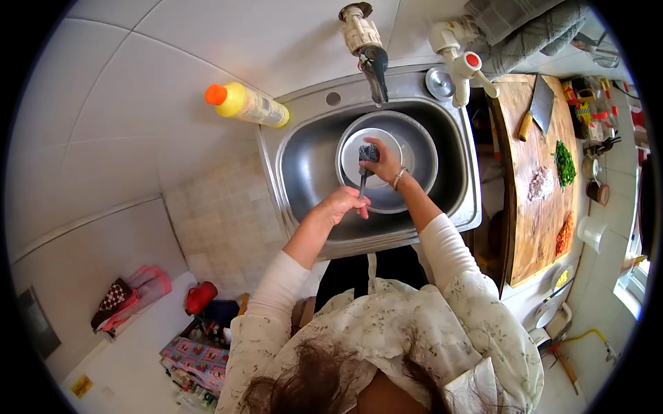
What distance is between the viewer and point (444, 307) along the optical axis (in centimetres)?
23.1

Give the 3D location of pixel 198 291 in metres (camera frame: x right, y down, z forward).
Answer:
(-1.012, 0.642, 1.313)

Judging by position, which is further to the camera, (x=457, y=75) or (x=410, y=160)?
(x=410, y=160)

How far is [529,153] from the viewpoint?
15.43 inches

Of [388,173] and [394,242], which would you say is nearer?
[388,173]

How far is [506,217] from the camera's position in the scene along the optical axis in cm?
49.3

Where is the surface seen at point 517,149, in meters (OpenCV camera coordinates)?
(0.512, -0.157, 0.400)

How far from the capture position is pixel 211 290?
58.85 inches

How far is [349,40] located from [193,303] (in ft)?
5.687

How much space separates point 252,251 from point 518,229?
1551 mm

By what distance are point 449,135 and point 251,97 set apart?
41.8 cm

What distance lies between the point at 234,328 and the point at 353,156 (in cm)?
45.7

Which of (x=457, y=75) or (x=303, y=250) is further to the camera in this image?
(x=303, y=250)

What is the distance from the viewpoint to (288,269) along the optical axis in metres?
0.362

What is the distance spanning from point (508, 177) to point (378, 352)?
580 mm

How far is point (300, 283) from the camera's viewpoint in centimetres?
37.9

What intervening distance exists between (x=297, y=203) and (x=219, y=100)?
0.363 meters

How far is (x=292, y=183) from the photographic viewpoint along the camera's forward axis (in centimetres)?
54.6

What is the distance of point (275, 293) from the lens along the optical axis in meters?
0.344

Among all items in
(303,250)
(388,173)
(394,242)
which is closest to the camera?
(303,250)

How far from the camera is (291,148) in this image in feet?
1.708

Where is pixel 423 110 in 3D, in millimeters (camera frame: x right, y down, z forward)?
(212, -221, 417)

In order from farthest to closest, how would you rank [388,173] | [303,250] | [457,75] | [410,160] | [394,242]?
[410,160]
[394,242]
[388,173]
[303,250]
[457,75]
